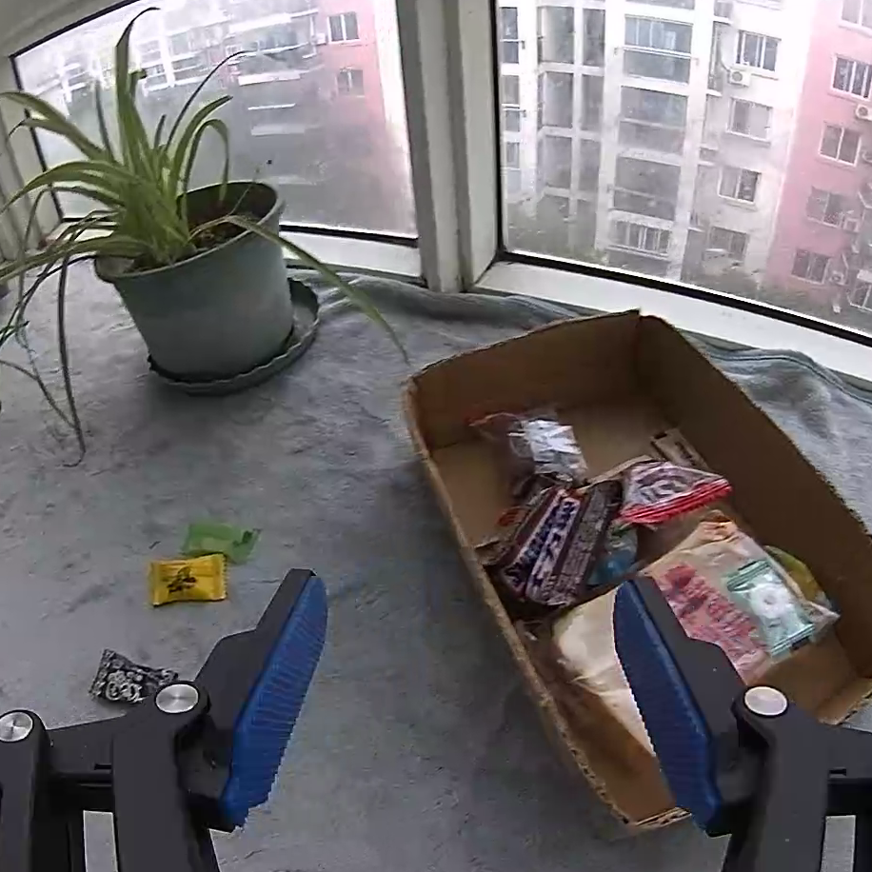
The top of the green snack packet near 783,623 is 62 millimeters above the tabletop.
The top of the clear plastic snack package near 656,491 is 58 millimeters above the tabletop.
